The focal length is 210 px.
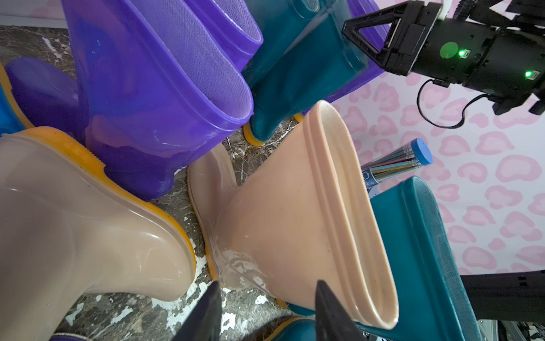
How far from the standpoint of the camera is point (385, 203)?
0.260 m

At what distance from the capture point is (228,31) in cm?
17.0

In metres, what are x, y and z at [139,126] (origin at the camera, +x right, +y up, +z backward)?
(-0.109, 0.034, -0.171)

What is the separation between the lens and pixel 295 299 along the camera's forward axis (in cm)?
19.6

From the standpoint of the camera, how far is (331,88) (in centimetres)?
38.6

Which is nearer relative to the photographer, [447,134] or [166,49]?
[166,49]

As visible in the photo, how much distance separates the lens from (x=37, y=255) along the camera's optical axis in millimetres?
144

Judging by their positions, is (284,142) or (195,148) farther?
(284,142)

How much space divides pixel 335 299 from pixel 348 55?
34.4cm

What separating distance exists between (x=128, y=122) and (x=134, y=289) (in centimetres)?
17.2

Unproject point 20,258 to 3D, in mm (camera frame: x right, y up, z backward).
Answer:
(-166, -54, -135)

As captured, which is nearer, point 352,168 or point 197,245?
point 352,168

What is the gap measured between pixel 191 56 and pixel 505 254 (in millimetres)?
885

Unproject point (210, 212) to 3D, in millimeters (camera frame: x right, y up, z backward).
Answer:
(-97, -61, -325)

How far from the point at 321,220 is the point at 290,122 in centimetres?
47.6

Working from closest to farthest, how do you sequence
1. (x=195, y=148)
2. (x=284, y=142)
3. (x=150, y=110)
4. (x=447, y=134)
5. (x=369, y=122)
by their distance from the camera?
1. (x=150, y=110)
2. (x=195, y=148)
3. (x=284, y=142)
4. (x=447, y=134)
5. (x=369, y=122)

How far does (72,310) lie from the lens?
23.9cm

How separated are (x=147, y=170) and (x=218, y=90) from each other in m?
0.170

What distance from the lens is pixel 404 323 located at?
0.723 ft

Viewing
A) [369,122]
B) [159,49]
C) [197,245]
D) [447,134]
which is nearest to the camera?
[159,49]

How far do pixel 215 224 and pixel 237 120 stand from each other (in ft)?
0.671

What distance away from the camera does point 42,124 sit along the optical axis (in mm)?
247

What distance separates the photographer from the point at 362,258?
0.174m
